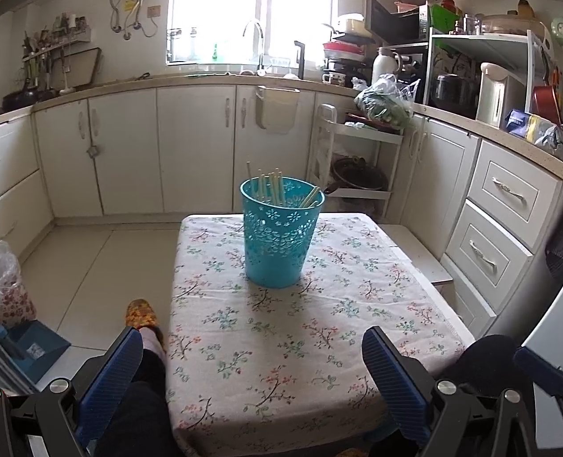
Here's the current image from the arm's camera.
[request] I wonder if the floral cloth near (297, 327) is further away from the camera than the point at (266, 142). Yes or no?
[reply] No.
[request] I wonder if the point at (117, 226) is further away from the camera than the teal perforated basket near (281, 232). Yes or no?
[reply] Yes.
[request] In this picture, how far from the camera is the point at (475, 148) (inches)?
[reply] 28.4 in.
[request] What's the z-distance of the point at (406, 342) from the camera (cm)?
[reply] 37.1 cm.
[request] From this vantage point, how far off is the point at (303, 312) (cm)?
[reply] 41.6 cm.
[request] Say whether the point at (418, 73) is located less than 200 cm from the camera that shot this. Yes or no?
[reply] Yes.
